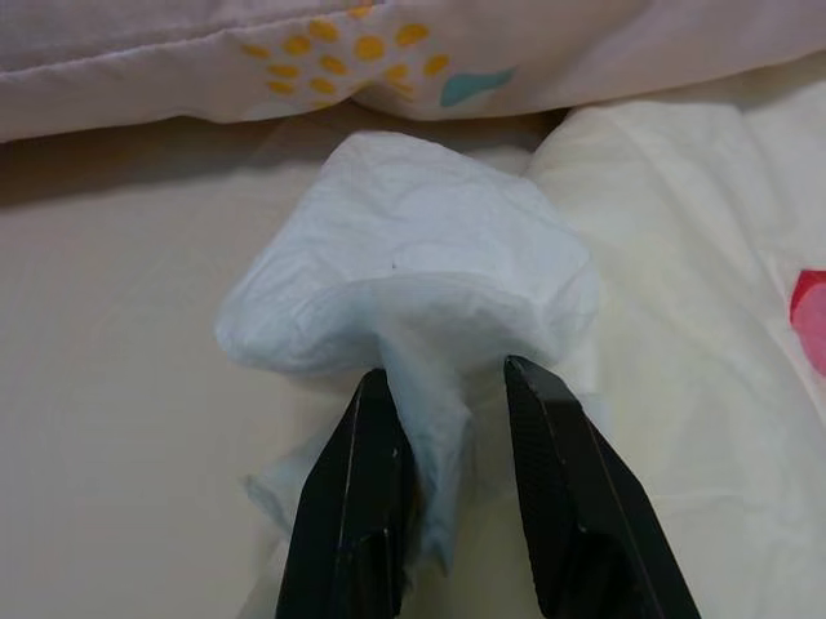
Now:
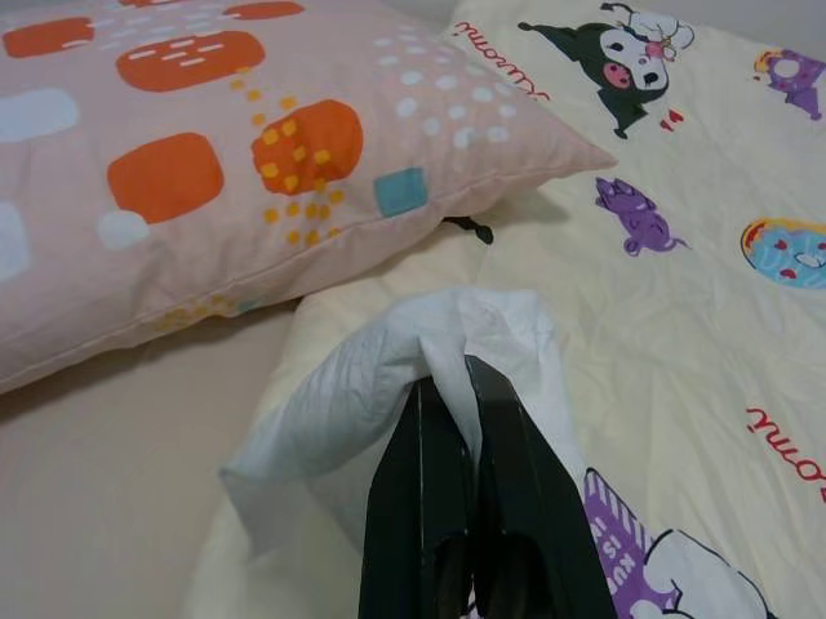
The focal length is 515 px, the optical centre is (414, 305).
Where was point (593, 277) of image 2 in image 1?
out of view
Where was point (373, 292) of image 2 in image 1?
[728, 131]
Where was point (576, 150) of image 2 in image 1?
out of view
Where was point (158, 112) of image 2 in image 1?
out of view
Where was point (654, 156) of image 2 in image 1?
out of view
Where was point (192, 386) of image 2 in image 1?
hidden
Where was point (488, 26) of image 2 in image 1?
out of view
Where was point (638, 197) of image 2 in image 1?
out of view
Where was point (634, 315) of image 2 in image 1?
out of view
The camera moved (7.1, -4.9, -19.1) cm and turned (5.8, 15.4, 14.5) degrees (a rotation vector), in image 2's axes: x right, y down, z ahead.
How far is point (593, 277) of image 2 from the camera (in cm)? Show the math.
Match in image 1: out of view, so can't triangulate
Depth by eye ≈ 45.5 cm
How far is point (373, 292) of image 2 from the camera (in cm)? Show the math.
Match in image 1: (728, 131)
Lens distortion: small
Without the rotation = (728, 131) rotated by (-5.8, -15.4, -14.5) degrees = (518, 155)
Disparity in x = 518 − 373 = 145 px
Pixels from centre = 518 − 414 = 104 px
Depth = (focal length × move right − pixels from centre × move ahead) ÷ disparity = (515 × 7.1 − 104 × (-19.1)) ÷ 145 = (3656.5 − (-1986.4)) ÷ 145 = 5642.9 ÷ 145 = 38.9 cm
